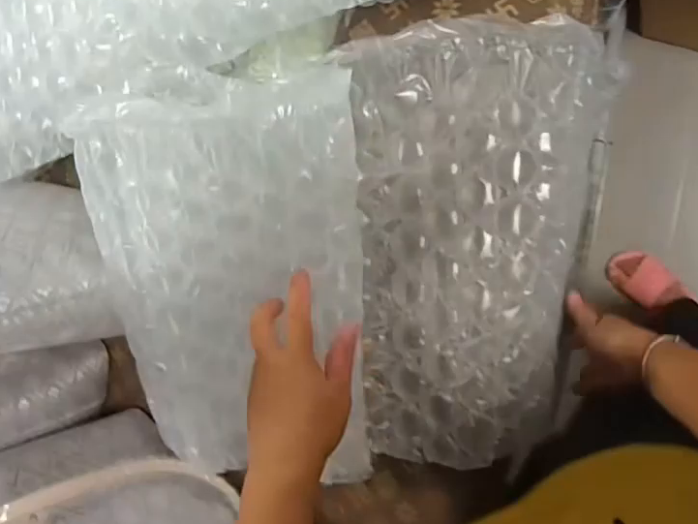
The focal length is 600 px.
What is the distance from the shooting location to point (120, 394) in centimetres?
67.6

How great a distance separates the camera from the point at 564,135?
410 millimetres

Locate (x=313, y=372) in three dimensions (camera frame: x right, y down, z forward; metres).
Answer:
(-0.026, 0.077, 0.415)

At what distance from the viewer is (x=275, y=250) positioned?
0.45 meters

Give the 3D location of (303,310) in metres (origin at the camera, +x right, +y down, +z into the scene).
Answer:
(-0.035, 0.036, 0.449)

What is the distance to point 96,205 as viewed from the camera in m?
0.43

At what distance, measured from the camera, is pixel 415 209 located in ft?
1.48

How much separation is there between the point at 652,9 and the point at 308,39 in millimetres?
781

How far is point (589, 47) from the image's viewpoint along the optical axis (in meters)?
0.40

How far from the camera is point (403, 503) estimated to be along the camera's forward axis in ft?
1.61

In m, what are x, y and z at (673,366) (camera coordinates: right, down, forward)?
(0.262, 0.086, 0.430)

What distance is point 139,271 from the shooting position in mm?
444

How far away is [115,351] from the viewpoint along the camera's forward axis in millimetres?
668

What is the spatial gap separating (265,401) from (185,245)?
0.13 m
